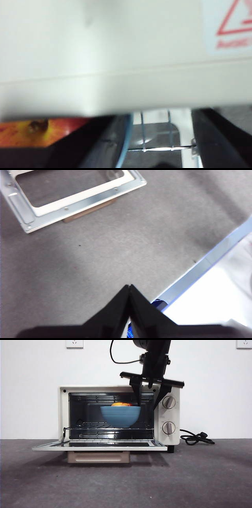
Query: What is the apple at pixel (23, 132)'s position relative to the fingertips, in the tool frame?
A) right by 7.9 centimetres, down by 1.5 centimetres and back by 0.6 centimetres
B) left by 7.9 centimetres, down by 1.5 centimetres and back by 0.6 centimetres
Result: B
